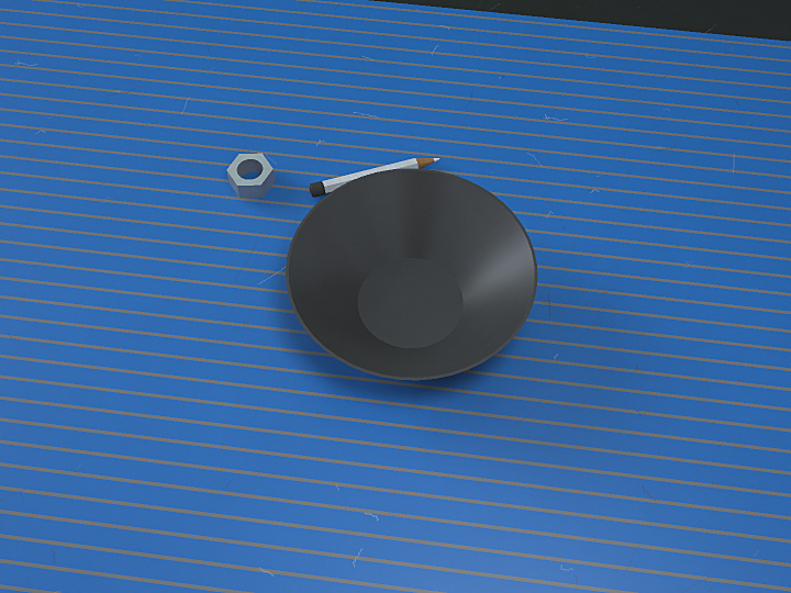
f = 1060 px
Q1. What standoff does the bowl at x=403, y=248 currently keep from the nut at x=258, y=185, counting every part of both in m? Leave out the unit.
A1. 0.062

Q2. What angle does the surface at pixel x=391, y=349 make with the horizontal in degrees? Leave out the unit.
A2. 42

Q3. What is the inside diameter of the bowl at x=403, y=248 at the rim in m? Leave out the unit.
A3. 0.139

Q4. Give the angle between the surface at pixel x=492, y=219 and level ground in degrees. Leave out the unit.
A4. 45

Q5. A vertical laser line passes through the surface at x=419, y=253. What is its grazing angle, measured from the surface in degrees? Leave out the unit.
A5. 48

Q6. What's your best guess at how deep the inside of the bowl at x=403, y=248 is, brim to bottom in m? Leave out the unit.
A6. 0.037

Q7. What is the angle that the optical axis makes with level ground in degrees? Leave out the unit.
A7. 59

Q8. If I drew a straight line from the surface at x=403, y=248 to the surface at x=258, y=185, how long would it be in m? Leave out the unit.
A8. 0.102

